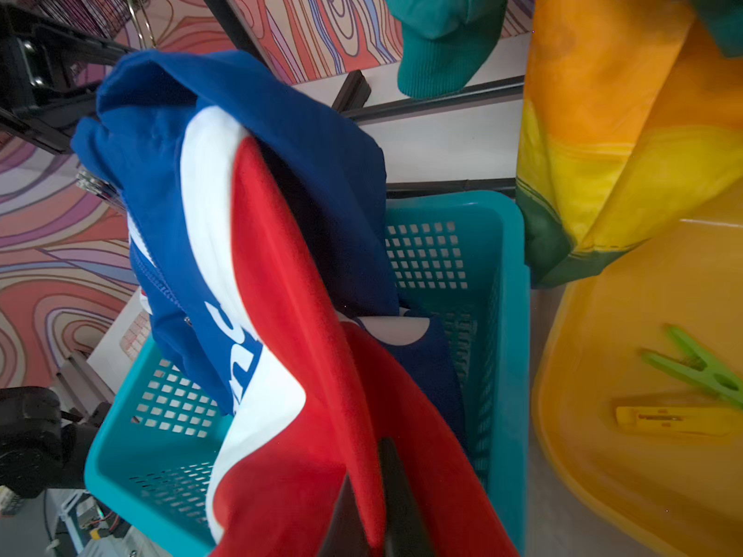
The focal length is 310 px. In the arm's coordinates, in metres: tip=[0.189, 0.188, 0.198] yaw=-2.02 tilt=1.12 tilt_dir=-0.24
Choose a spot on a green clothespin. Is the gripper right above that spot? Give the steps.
Green clothespin: pixel (700, 368)
Where the gripper would land: (471, 490)
Gap right in the picture ≈ 0.166 m
Gap up in the picture ≈ 0.065 m
Picture right, in the arm's axes = (cos(yaw), sin(yaw)) = (cos(-2.02), sin(-2.02)) = (-0.434, -0.901)
Picture up, in the arm's axes = (-sin(yaw), cos(yaw)) = (0.901, -0.434)
Move = gap right × picture right + gap up × picture up = 0.166 × (-0.434, -0.901) + 0.065 × (0.901, -0.434) = (-0.013, -0.178) m
Target = tip + move = (0.189, 0.188) + (-0.013, -0.178) = (0.176, 0.010) m
Length of the move = √((-0.013)² + (-0.178)²) = 0.178 m
Lined up (within 0.02 m)? 0.178 ≥ 0.02, so no
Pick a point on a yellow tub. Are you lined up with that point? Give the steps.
Yellow tub: pixel (666, 482)
Where the gripper would land: (471, 490)
Gap right in the picture ≈ 0.122 m
Gap up in the picture ≈ 0.003 m
Picture right, in the arm's axes = (cos(yaw), sin(yaw)) = (cos(-2.02), sin(-2.02)) = (-0.434, -0.901)
Picture up, in the arm's axes = (-sin(yaw), cos(yaw)) = (0.901, -0.434)
Move = gap right × picture right + gap up × picture up = 0.122 × (-0.434, -0.901) + 0.003 × (0.901, -0.434) = (-0.050, -0.111) m
Target = tip + move = (0.189, 0.188) + (-0.050, -0.111) = (0.139, 0.077) m
Length of the move = √((-0.050)² + (-0.111)²) = 0.122 m
Lined up (within 0.02 m)? 0.122 ≥ 0.02, so no
